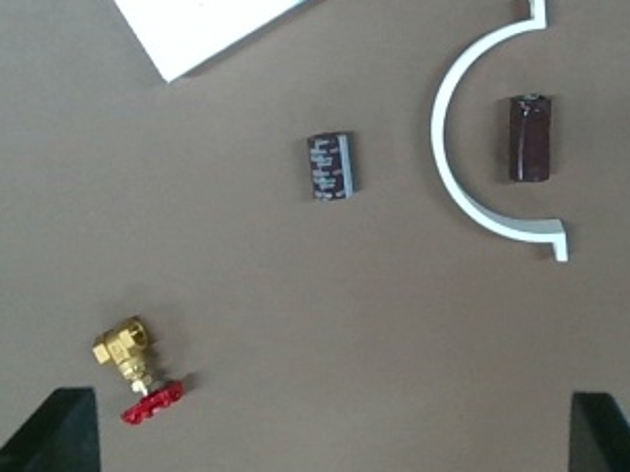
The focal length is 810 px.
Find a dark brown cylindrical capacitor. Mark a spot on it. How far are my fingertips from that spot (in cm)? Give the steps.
Where the fingertips would meet: at (333, 436), depth: about 16.4 cm
Dark brown cylindrical capacitor: at (531, 112), depth: about 58.0 cm
Ahead = object depth - fingertip depth = 58.0 - 16.4 = 41.6 cm
Right of the fingertips: about 11.7 cm
Down from the fingertips: about -7.7 cm
Distance = sqrt(ahead^2 + right^2 + down^2) = sqrt(41.6^2 + 11.7^2 + (-7.7)^2) = 43.9 cm
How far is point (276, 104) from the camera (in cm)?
60.8
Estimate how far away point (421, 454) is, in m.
0.658
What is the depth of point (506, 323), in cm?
63.7
